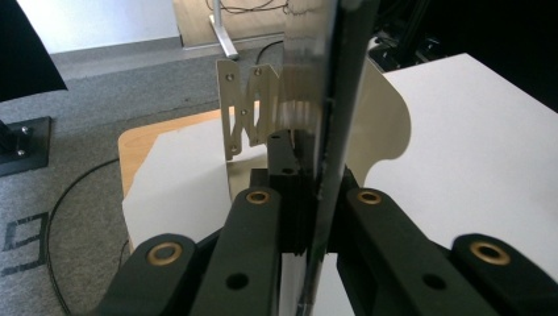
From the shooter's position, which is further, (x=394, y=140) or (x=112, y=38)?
(x=112, y=38)

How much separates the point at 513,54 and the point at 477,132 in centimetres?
112.5

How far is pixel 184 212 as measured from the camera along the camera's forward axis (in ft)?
1.22

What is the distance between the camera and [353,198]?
79mm

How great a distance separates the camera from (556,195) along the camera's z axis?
17.01 inches

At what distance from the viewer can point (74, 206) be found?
3.474ft

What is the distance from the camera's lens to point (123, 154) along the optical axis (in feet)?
1.47

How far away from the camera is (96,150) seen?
1.23 metres

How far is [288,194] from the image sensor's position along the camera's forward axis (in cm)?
8.6

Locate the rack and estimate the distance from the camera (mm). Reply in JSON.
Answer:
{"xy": [244, 109], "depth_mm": 360}

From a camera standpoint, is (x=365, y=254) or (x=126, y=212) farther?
(x=126, y=212)

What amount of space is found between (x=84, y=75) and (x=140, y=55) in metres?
0.31

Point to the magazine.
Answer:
(334, 99)

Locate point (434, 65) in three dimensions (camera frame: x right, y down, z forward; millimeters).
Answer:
(348, -208, 633)

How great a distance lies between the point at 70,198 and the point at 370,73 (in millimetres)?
1201

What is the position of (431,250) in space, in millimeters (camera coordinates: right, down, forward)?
(31, 19, 59)

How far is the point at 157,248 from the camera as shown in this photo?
62 millimetres

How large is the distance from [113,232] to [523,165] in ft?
3.79

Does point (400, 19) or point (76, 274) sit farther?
point (400, 19)
